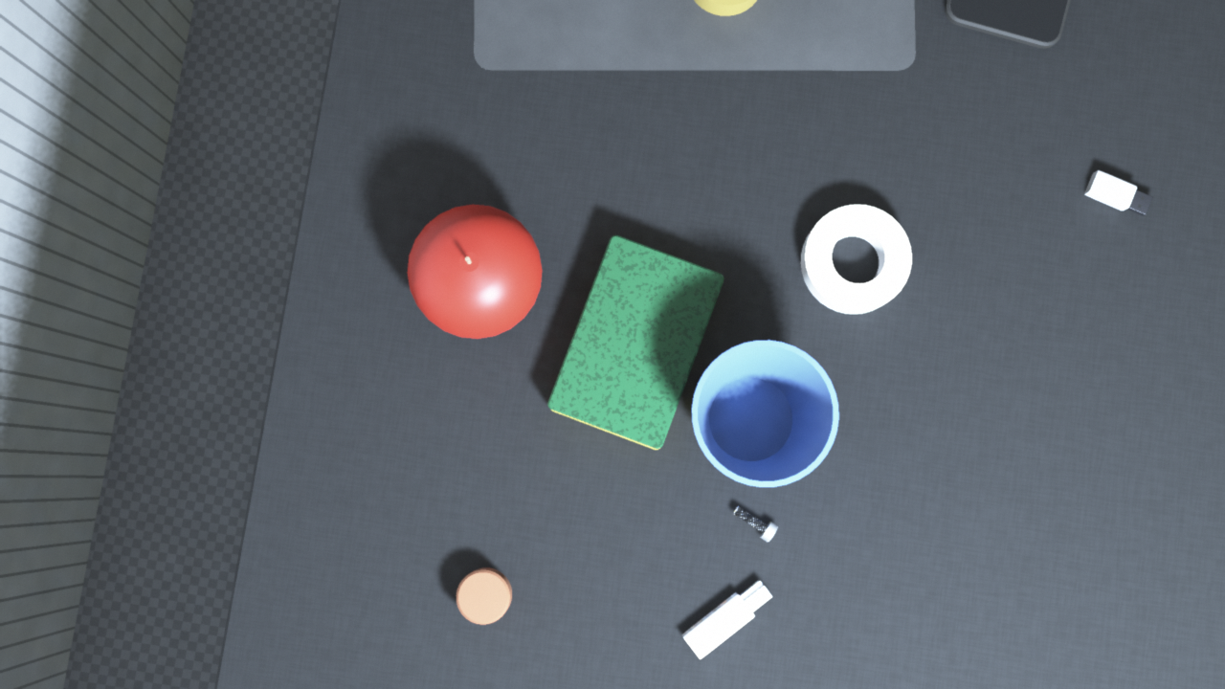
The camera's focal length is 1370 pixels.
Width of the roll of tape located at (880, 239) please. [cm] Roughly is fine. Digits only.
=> 7
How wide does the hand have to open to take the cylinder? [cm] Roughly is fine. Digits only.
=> 3
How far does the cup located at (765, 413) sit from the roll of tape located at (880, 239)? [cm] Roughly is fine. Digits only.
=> 12
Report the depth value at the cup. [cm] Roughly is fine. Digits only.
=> 82
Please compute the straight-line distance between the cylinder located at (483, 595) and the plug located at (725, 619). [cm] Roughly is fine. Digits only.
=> 14
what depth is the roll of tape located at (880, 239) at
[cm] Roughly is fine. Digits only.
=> 81
